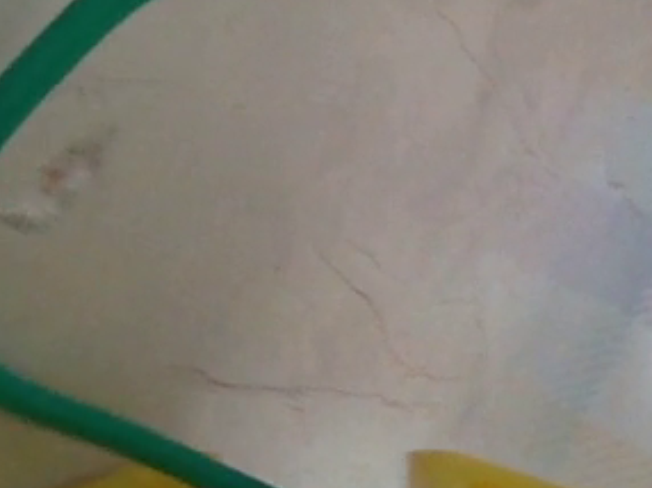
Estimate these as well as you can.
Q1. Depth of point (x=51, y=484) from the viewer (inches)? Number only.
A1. 3.2

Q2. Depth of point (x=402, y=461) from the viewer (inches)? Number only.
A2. 6.2

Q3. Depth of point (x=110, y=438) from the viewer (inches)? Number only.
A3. 3.1

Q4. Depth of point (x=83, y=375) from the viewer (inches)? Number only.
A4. 3.1

